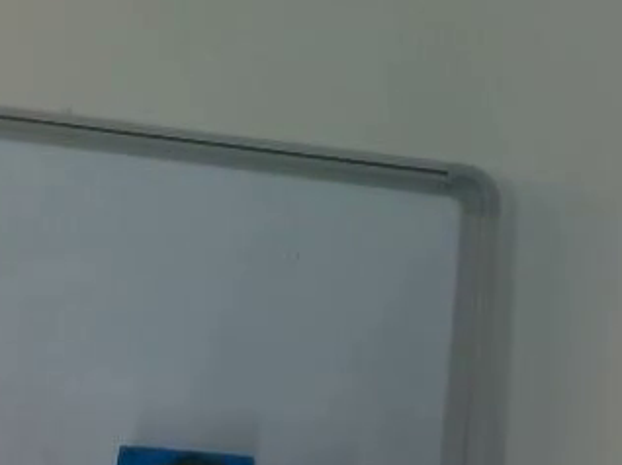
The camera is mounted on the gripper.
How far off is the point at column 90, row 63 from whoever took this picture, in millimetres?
572 mm.
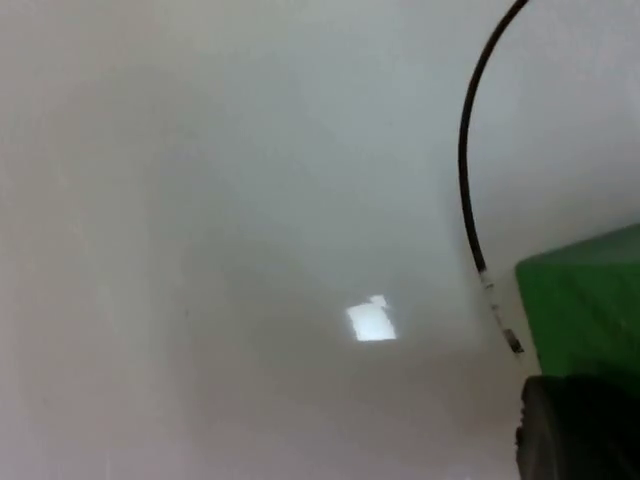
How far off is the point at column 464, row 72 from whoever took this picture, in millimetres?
144 mm.
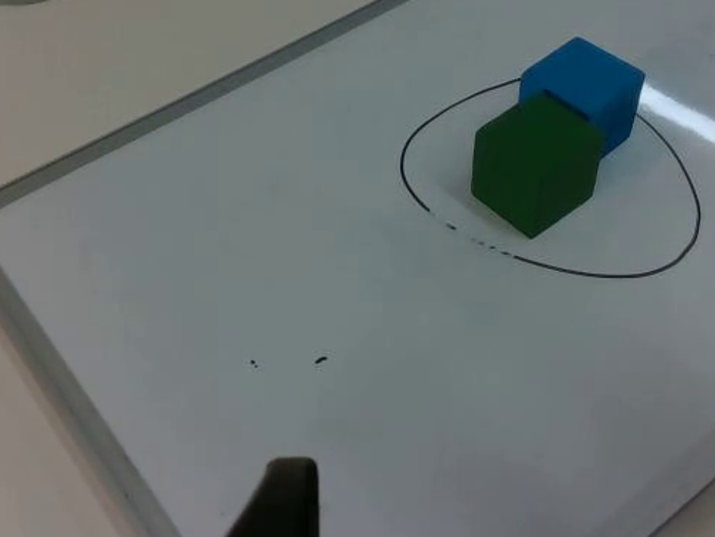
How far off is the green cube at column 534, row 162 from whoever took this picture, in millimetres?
472 mm.
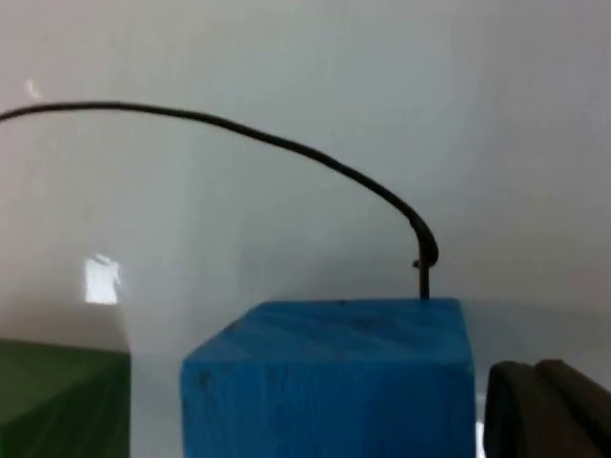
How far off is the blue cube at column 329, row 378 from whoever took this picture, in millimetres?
99 mm.
